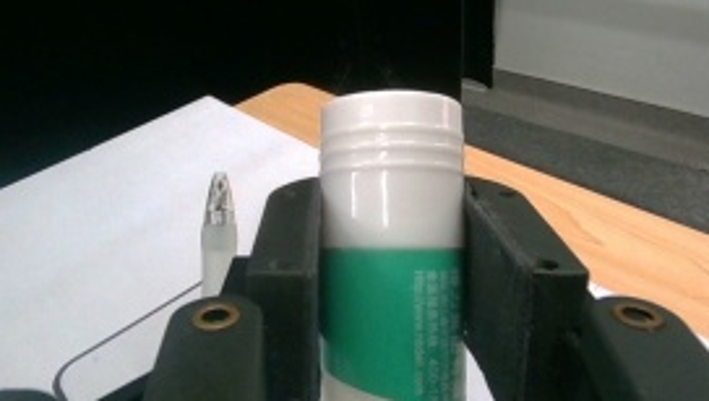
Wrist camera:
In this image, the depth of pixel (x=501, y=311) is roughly 81 mm.
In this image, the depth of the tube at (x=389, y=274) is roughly 89 mm.
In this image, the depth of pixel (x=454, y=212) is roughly 96 mm.
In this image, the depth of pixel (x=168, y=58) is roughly 1077 mm.
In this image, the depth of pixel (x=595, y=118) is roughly 1686 mm.
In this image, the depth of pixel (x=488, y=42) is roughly 1828 mm.
